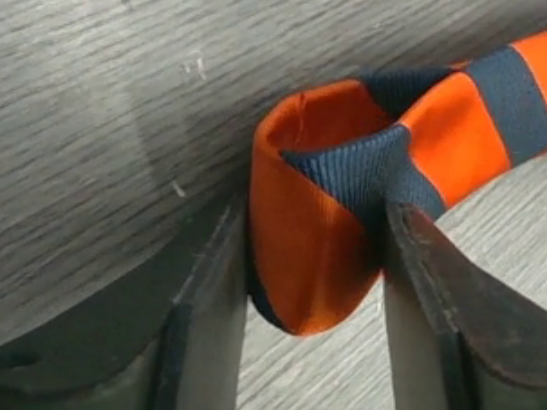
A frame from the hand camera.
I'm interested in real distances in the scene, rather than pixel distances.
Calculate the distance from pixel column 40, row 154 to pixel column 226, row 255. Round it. about 3 cm
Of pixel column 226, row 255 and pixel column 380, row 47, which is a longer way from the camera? pixel column 380, row 47
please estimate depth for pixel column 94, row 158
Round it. about 13 cm
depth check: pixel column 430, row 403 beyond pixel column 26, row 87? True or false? false
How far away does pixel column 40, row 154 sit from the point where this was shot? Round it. about 13 cm
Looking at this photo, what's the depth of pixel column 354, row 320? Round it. about 19 cm
